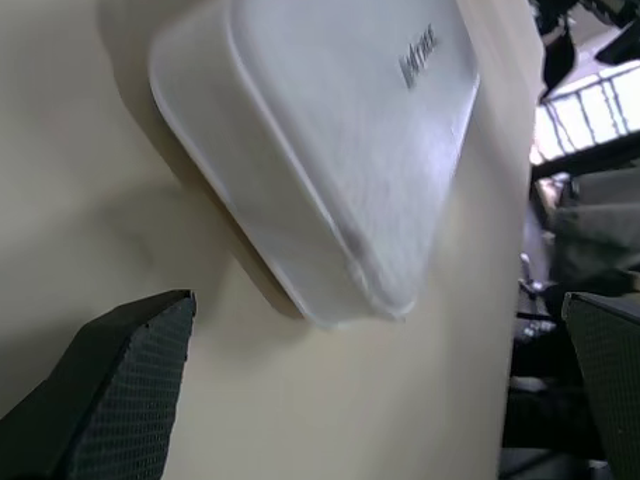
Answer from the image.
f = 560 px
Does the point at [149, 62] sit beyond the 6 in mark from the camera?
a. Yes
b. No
b.
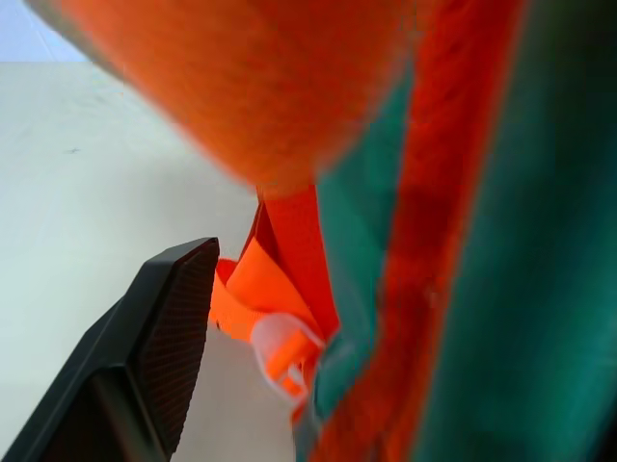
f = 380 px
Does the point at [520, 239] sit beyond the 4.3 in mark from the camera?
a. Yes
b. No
b.
